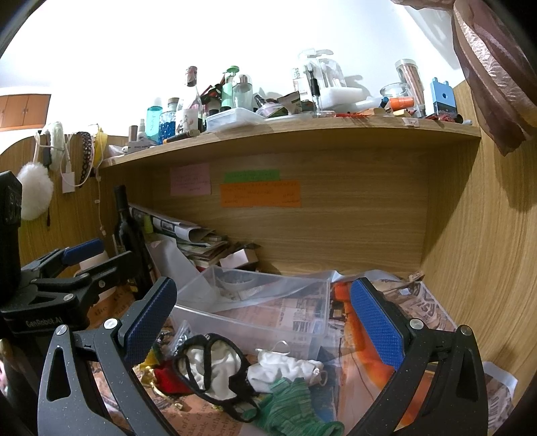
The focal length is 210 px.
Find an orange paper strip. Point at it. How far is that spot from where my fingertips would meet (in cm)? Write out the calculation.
Where the fingertips would meet: pixel (264, 278), depth ≈ 12.9 cm
Orange paper strip: pixel (278, 193), depth ≈ 47.9 cm
Ahead = object depth - fingertip depth = 47.9 - 12.9 = 35.0 cm
Right of the fingertips ≈ 3.5 cm
Down from the fingertips ≈ -10.4 cm
Straight-line distance = √(ahead² + right² + down²) = √(35.0² + 3.5² + (-10.4)²) = 36.7 cm
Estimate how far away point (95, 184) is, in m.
0.382
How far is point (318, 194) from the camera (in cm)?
45.1
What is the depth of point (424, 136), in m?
0.212
